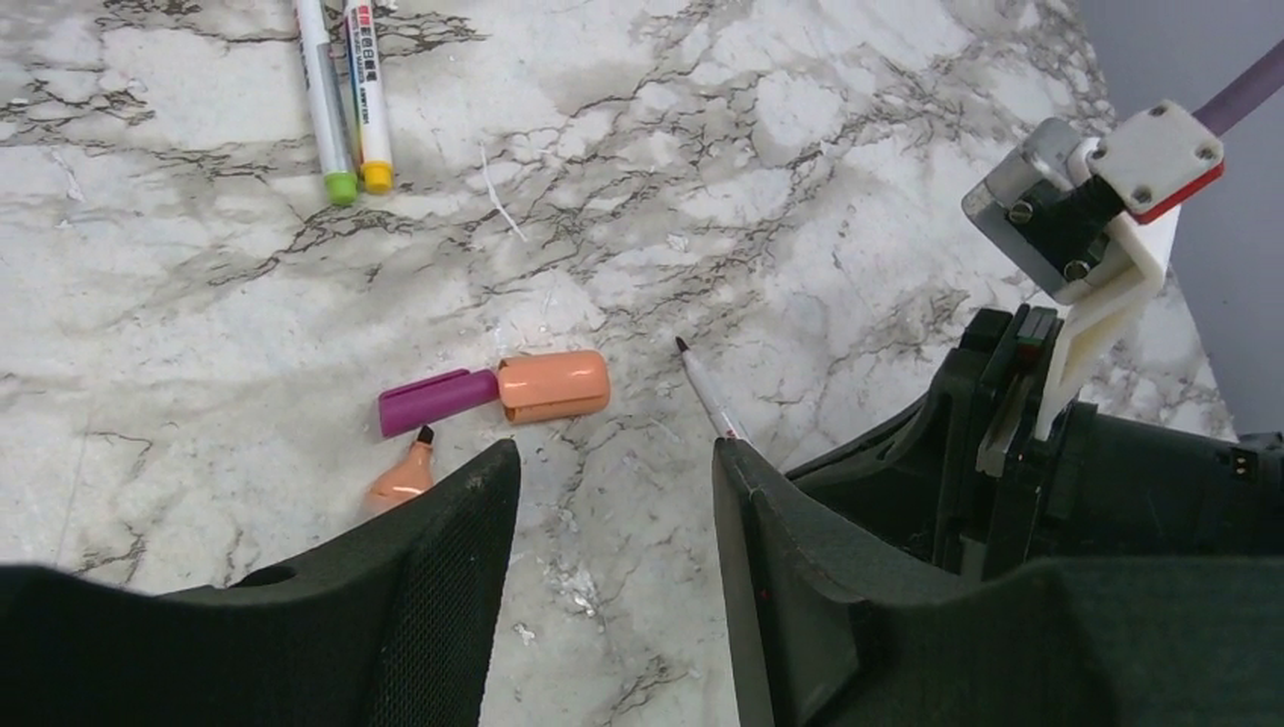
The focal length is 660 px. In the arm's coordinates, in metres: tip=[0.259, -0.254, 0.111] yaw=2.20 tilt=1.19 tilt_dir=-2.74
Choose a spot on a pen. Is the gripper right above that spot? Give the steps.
Pen: at (314, 37)
Going straight down, the gripper lands at: (486, 484)
Offset right in the picture ~ -0.073 m
Offset up in the picture ~ 0.148 m
Picture right, in the arm's axes = (cos(yaw), sin(yaw)) = (cos(2.20), sin(2.20)) = (-0.589, 0.808)
Picture up, in the arm's axes = (-sin(yaw), cos(yaw)) = (-0.808, -0.589)
Move = offset right * picture right + offset up * picture up = -0.073 * (-0.589, 0.808) + 0.148 * (-0.808, -0.589) = (-0.077, -0.146) m
Goal = tip + move = (0.259, -0.254) + (-0.077, -0.146) = (0.182, -0.400) m
Distance to move = sqrt((-0.077)**2 + (-0.146)**2) = 0.165 m
Lined up (within 0.02 m)? 0.165 >= 0.02, so no
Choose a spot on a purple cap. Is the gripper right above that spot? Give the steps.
Purple cap: at (430, 400)
Going straight down, the gripper lands at: (486, 484)
Offset right in the picture ~ -0.024 m
Offset up in the picture ~ 0.026 m
Picture right, in the arm's axes = (cos(yaw), sin(yaw)) = (cos(2.20), sin(2.20)) = (-0.589, 0.808)
Picture up, in the arm's axes = (-sin(yaw), cos(yaw)) = (-0.808, -0.589)
Move = offset right * picture right + offset up * picture up = -0.024 * (-0.589, 0.808) + 0.026 * (-0.808, -0.589) = (-0.007, -0.035) m
Goal = tip + move = (0.259, -0.254) + (-0.007, -0.035) = (0.252, -0.289) m
Distance to move = sqrt((-0.007)**2 + (-0.035)**2) = 0.036 m
Lined up (within 0.02 m)? 0.036 >= 0.02, so no
